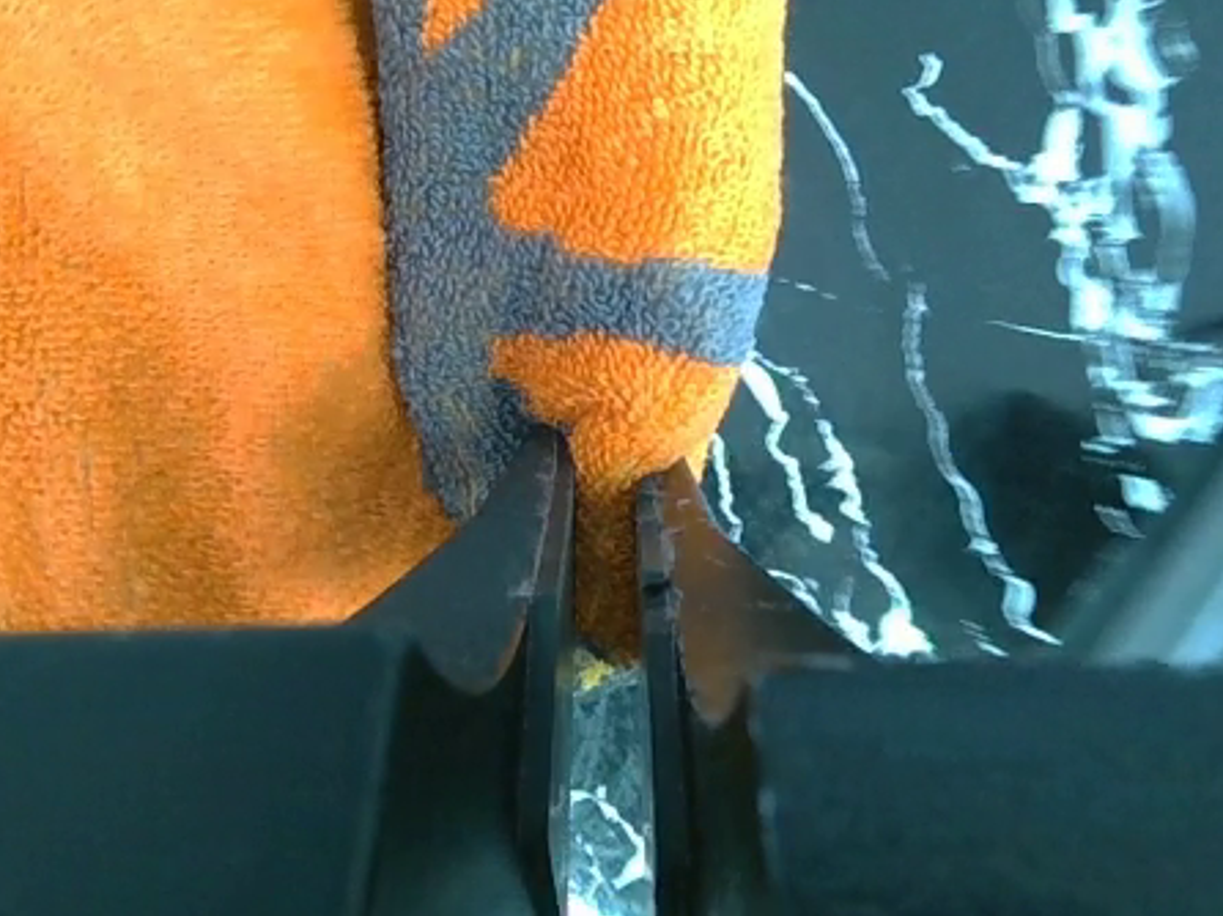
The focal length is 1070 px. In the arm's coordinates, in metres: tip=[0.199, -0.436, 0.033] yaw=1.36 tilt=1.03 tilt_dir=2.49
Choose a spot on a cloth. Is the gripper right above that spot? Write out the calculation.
Cloth: pixel (146, 324)
Spot straight below the gripper: (546, 461)
Offset right in the image ≈ -0.057 m
Offset up in the image ≈ 0.018 m
Image right, in the arm's axes = (cos(yaw), sin(yaw)) = (cos(1.36), sin(1.36)) = (0.209, 0.978)
Image up, in the arm's axes = (-sin(yaw), cos(yaw)) = (-0.978, 0.209)
Move = offset right · image right + offset up · image up = -0.057 · (0.209, 0.978) + 0.018 · (-0.978, 0.209) = (-0.030, -0.052) m
Goal = tip + move = (0.199, -0.436) + (-0.030, -0.052) = (0.169, -0.488) m
Distance to move = √((-0.030)² + (-0.052)²) = 0.060 m
Lined up (within 0.02 m)? 0.060 ≥ 0.02, so no
